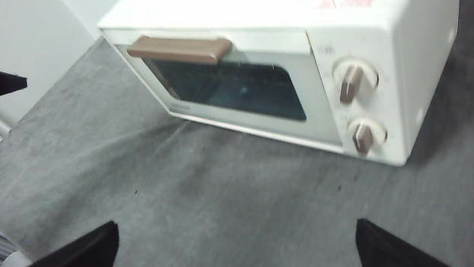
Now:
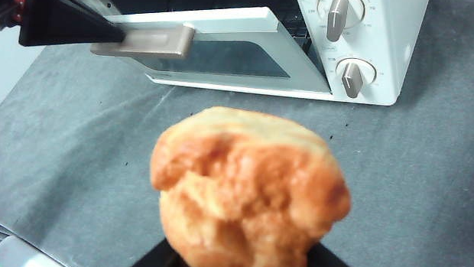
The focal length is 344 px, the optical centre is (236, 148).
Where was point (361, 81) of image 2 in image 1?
[371, 141]
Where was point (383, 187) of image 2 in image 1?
hidden
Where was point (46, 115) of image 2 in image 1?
[64, 134]
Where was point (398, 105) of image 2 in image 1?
[408, 165]
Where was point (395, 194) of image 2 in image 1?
hidden
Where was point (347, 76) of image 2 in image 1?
[358, 136]
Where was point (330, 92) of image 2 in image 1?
[341, 146]
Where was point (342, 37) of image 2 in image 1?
[355, 100]
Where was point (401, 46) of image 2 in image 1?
[413, 111]
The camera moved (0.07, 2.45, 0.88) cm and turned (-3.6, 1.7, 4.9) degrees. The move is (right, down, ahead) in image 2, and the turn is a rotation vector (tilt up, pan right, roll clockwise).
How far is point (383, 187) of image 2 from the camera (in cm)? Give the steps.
In image 1: hidden, so can't triangulate
Depth ≈ 33.7 cm
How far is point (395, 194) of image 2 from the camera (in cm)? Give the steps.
In image 1: hidden, so can't triangulate
Depth ≈ 32.8 cm
